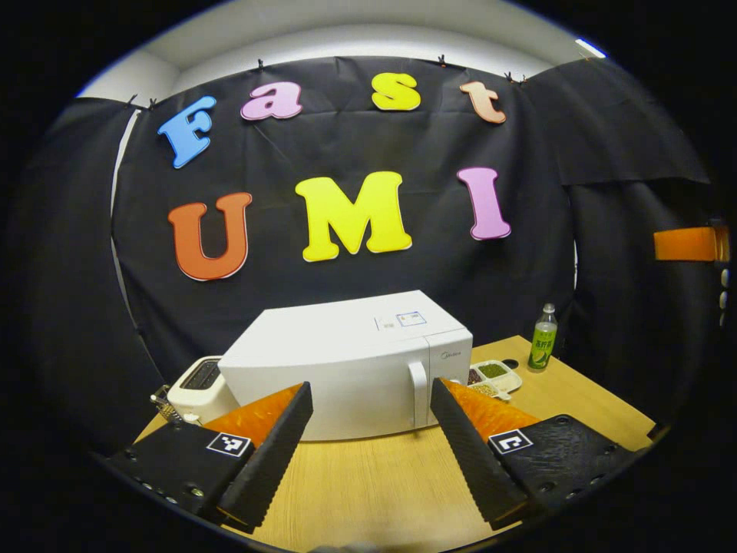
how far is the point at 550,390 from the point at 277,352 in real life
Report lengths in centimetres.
59.4
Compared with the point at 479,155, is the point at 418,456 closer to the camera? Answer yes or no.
Yes.
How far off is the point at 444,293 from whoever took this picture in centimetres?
76.9
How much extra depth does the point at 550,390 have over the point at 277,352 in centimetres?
6.6
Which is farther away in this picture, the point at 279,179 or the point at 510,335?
point at 510,335
